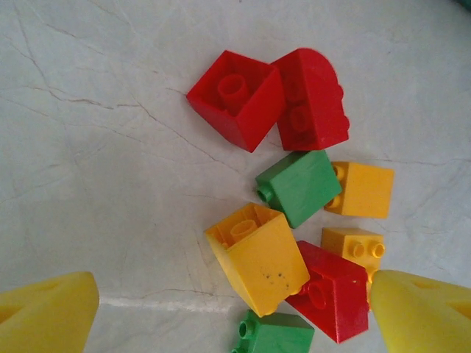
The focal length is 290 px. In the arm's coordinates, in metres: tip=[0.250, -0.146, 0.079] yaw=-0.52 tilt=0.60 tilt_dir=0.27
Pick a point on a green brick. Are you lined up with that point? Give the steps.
Green brick: at (301, 187)
Where the gripper would land if lowered vertically: (182, 243)
Gap right in the picture ≈ 0.059 m
Gap up in the picture ≈ 0.027 m
Picture right, in the arm's axes = (cos(yaw), sin(yaw)) = (cos(-0.52), sin(-0.52)) = (0.868, -0.497)
Picture up, in the arm's axes = (-sin(yaw), cos(yaw)) = (0.497, 0.868)
Move = gap right × picture right + gap up × picture up = 0.059 × (0.868, -0.497) + 0.027 × (0.497, 0.868) = (0.065, -0.006) m
Target = tip + move = (0.250, -0.146) + (0.065, -0.006) = (0.315, -0.152) m
Distance to move = √(0.065² + (-0.006)²) = 0.065 m
Lined up (within 0.02 m)? 0.065 ≥ 0.02, so no
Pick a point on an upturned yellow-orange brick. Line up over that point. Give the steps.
Upturned yellow-orange brick: at (258, 259)
Where the gripper would land if lowered vertically: (182, 243)
Gap right in the picture ≈ 0.024 m
Gap up in the picture ≈ -0.002 m
Picture right, in the arm's axes = (cos(yaw), sin(yaw)) = (cos(-0.52), sin(-0.52)) = (0.868, -0.497)
Picture up, in the arm's axes = (-sin(yaw), cos(yaw)) = (0.497, 0.868)
Move = gap right × picture right + gap up × picture up = 0.024 × (0.868, -0.497) + (-0.002) × (0.497, 0.868) = (0.020, -0.014) m
Target = tip + move = (0.250, -0.146) + (0.020, -0.014) = (0.270, -0.160) m
Distance to move = √(0.020² + (-0.014)²) = 0.024 m
Already lined up (within 0.02 m)? 0.024 ≥ 0.02, so no
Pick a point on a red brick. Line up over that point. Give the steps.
Red brick: at (333, 291)
Where the gripper would land if lowered vertically: (182, 243)
Gap right in the picture ≈ 0.053 m
Gap up in the picture ≈ -0.017 m
Picture right, in the arm's axes = (cos(yaw), sin(yaw)) = (cos(-0.52), sin(-0.52)) = (0.868, -0.497)
Picture up, in the arm's axes = (-sin(yaw), cos(yaw)) = (0.497, 0.868)
Move = gap right × picture right + gap up × picture up = 0.053 × (0.868, -0.497) + (-0.017) × (0.497, 0.868) = (0.038, -0.041) m
Target = tip + move = (0.250, -0.146) + (0.038, -0.041) = (0.288, -0.187) m
Distance to move = √(0.038² + (-0.041)²) = 0.056 m
Already lined up (within 0.02 m)? 0.056 ≥ 0.02, so no
